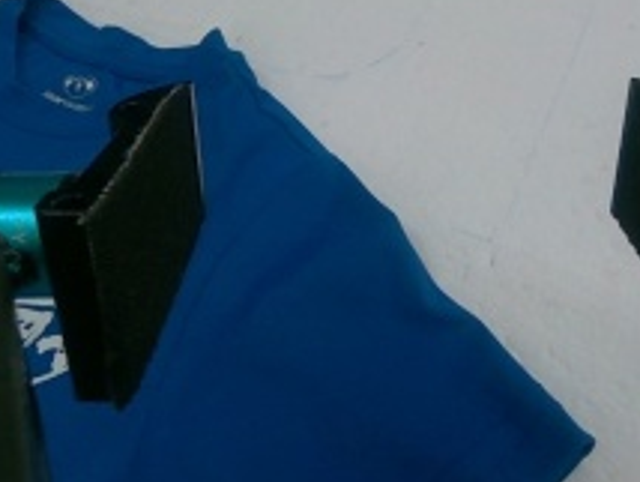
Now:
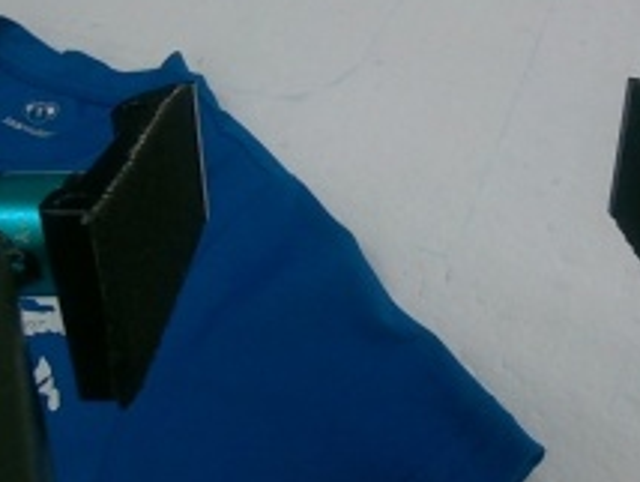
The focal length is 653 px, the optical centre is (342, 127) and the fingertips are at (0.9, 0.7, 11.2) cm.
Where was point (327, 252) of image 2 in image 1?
[367, 234]
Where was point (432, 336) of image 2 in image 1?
[476, 322]
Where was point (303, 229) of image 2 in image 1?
[343, 209]
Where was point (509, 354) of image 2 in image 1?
[556, 342]
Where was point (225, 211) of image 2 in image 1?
[263, 191]
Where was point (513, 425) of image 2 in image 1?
[560, 414]
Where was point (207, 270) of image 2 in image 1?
[246, 249]
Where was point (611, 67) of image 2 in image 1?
out of view
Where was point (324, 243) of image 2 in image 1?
[365, 224]
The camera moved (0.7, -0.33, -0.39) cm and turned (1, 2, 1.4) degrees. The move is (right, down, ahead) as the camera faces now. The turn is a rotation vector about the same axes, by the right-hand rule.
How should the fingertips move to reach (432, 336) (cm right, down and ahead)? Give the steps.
Match in image 1: (476, 322)
Lens distortion: small
Without the rotation = (476, 322) rotated by (-1, -2, -1.4) degrees = (458, 330)
Parallax in x = 458 - 432 = 26 px
Pixels from centre = 458 - 342 = 116 px
Depth = (focal length * move right - pixels from centre * move ahead) / parallax = (653 * 0.7 - 116 * (-0.39)) / 26 = (457.1 - (-45.24)) / 26 = 502.34 / 26 = 19.3 cm
Right of the camera = (x - centre x) * depth / focal length = (432 - 342) * 19.3 / 653 = 2.7 cm
Down from the camera = (y - centre y) * depth / focal length = (336 - 127) * 19.3 / 653 = 6.2 cm
Offset = (right, down, depth) - fingertips = (2.7, 6.2, 19.3) - (0.9, 0.7, 11.2) = (1.8, 5.5, 8.1) cm
Would the fingertips close on that exact spot? no
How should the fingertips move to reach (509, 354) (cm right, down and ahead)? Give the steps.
Match in image 1: (556, 342)
Lens distortion: small
Without the rotation = (556, 342) rotated by (-1, -2, -1.4) degrees = (537, 347)
Parallax in x = 537 - 509 = 28 px
Pixels from centre = 537 - 342 = 195 px
Depth = (focal length * move right - pixels from centre * move ahead) / parallax = (653 * 0.7 - 195 * (-0.39)) / 28 = (457.1 - (-76.05)) / 28 = 533.15 / 28 = 19.0 cm
Right of the camera = (x - centre x) * depth / focal length = (509 - 342) * 19.0 / 653 = 4.9 cm
Down from the camera = (y - centre y) * depth / focal length = (354 - 127) * 19.0 / 653 = 6.6 cm
Offset = (right, down, depth) - fingertips = (4.9, 6.6, 19.0) - (0.9, 0.7, 11.2) = (4.0, 5.9, 7.8) cm
Would the fingertips close on that exact spot? no
